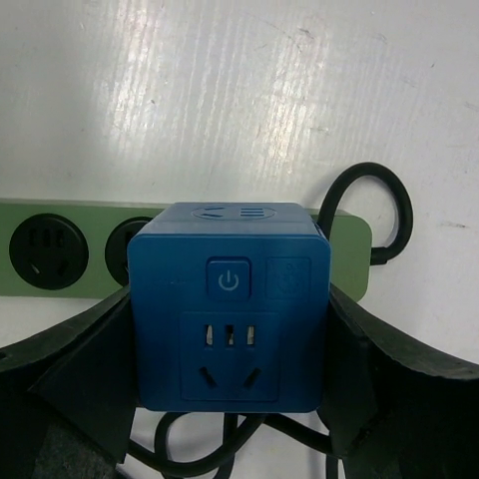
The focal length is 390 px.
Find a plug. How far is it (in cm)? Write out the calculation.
Position in the image: (229, 269)
Edges: (133, 307), (325, 307)
Apparent size = 325 - 133 = 192 px
Actual size ≈ 5.6 cm
Distance = focal length · actual size / apparent size = 390 · 5.6 / 192 = 11.4 cm
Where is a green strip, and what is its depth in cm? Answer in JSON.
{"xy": [18, 250], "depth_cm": 18.4}
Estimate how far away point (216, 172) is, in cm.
21.1
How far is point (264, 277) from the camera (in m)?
0.111
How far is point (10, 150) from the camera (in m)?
0.205
